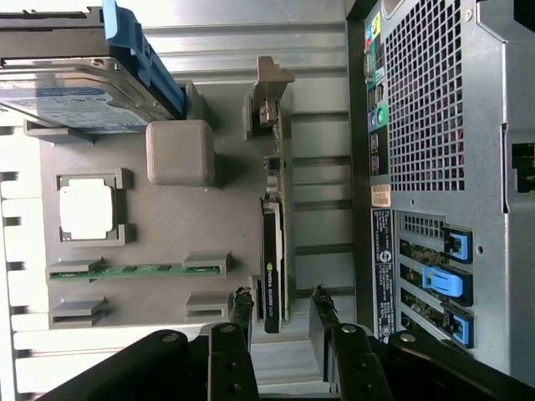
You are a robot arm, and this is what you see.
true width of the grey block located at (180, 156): 3.0 cm
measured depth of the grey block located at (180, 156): 14.8 cm
